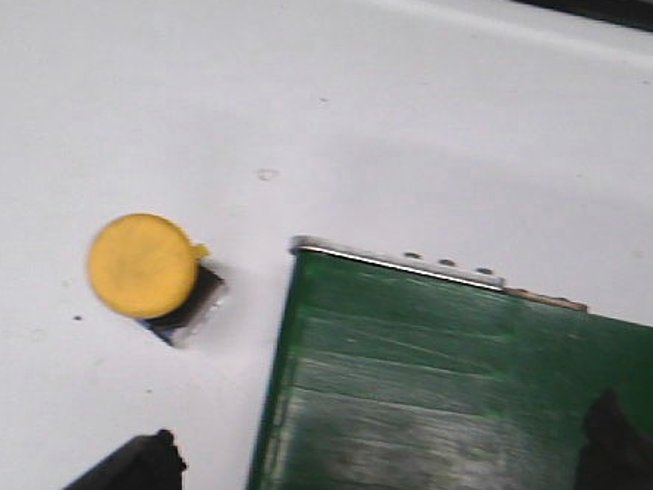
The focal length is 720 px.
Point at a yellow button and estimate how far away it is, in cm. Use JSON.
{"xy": [144, 257], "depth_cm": 25.9}
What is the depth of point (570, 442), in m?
0.264
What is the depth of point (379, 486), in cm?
25.7
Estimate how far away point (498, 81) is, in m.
0.360
